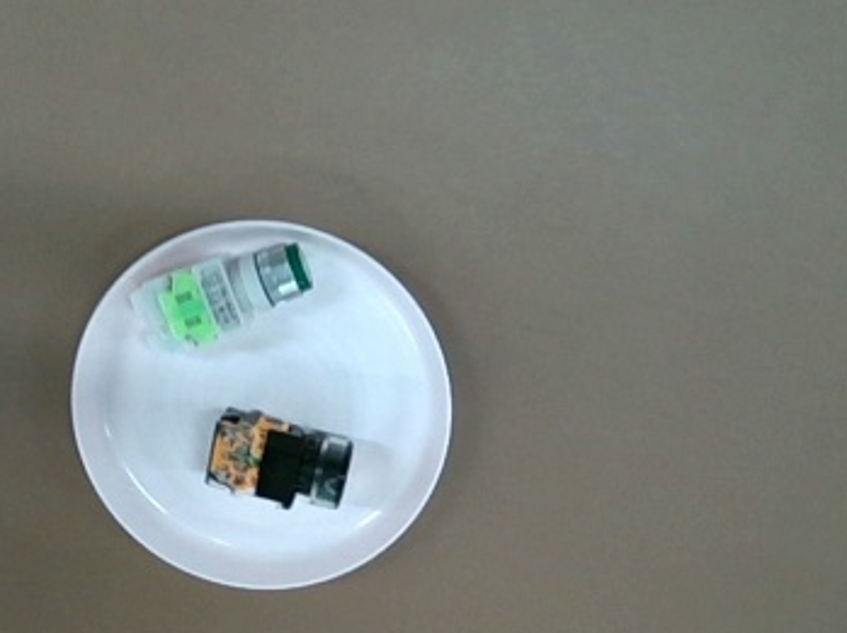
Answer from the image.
the plate z distance from camera (m): 0.459
width of the plate (m): 0.184
